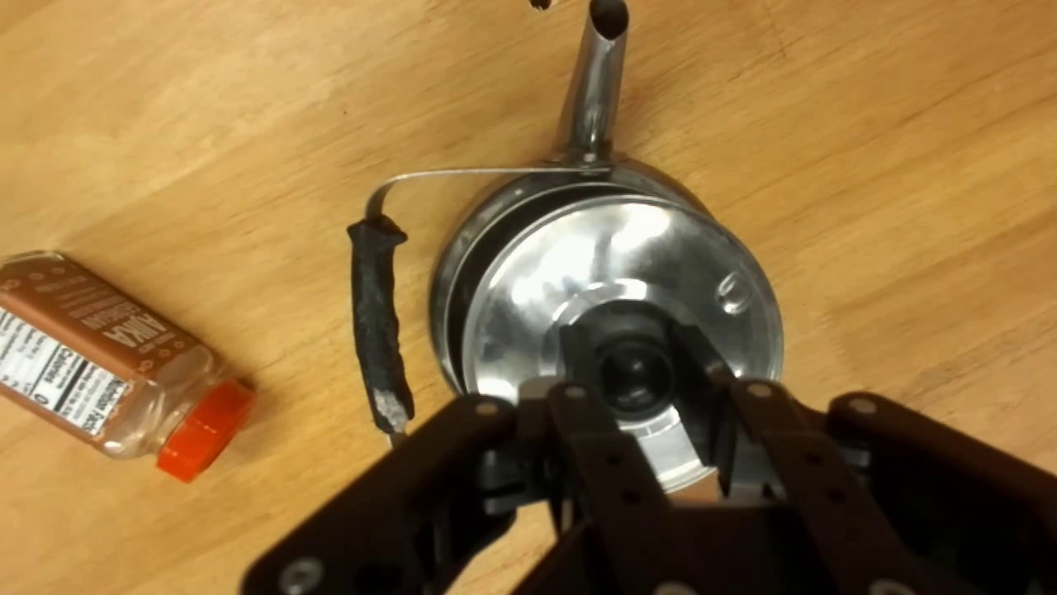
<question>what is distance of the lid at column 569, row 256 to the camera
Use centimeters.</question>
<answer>approx. 16.8 centimeters</answer>
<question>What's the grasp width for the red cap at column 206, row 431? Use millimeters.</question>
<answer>approx. 18 millimeters</answer>
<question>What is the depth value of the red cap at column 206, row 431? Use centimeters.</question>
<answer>approx. 23.3 centimeters</answer>
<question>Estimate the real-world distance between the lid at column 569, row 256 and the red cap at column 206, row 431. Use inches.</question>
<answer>approx. 6.4 inches</answer>
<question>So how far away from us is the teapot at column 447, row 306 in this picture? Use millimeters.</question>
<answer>approx. 190 millimeters</answer>
